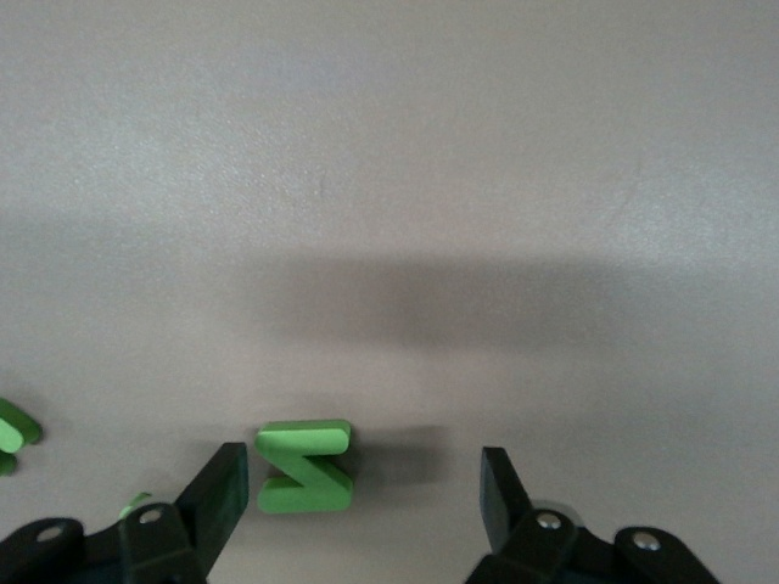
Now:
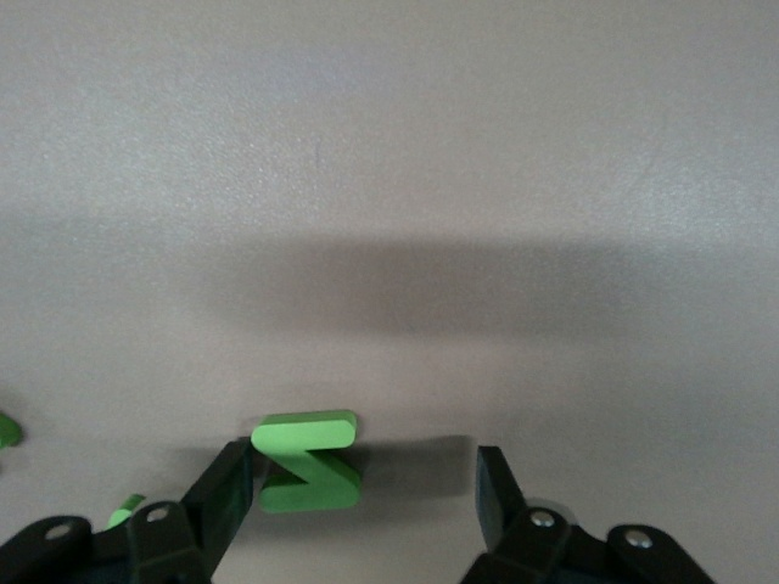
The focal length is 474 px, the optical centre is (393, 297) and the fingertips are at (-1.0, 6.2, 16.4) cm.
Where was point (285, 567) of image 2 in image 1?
[280, 565]
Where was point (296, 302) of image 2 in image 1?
[298, 319]
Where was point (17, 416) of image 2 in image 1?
[38, 417]
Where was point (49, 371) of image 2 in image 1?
[69, 376]
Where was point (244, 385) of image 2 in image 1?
[248, 393]
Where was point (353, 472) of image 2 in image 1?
[346, 478]
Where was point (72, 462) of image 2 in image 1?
[87, 461]
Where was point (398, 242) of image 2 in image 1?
[394, 266]
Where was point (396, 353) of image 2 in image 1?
[389, 368]
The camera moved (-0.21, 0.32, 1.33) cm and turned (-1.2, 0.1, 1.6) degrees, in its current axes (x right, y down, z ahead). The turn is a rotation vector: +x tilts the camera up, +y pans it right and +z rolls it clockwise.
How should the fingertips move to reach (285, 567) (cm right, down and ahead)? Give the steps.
Same point in image 1: (280, 565)
Lens distortion: small
Without the rotation = (280, 565) rotated by (1.2, -0.1, -1.6) degrees = (288, 555)
Disparity in y = 555 - 567 = -12 px
Pixels from centre = 555 - 297 = 258 px
Depth = (focal length * move down - pixels from centre * move ahead) / disparity = (474 * 0.32 - 258 * 1.33) / (-12) = (151.68 - 343.14) / (-12) = -191.46 / (-12) = 16.0 cm
Right of the camera: about -3.7 cm
Down from the camera: about 9.3 cm
From the fingertips = (right, down, depth) - fingertips = (-3.7, 9.3, 16.0) - (-1.0, 6.2, 16.4) = (-2.7, 3.1, -0.4) cm
Between the fingers? no
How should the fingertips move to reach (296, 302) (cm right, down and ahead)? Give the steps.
Same point in image 1: (298, 319)
Lens distortion: small, but the shift is too small to rely on once the turn is undone
Depth: about 14.7 cm
Right of the camera = (x - centre x) * depth / focal length = (296 - 393) * 14.7 / 474 = -3.0 cm
Down from the camera = (y - centre y) * depth / focal length = (302 - 297) * 14.7 / 474 = 0.2 cm
From the fingertips = (right, down, depth) - fingertips = (-3.0, 0.2, 14.7) - (-1.0, 6.2, 16.4) = (-2.0, -6.0, -1.7) cm
Between the fingers? no
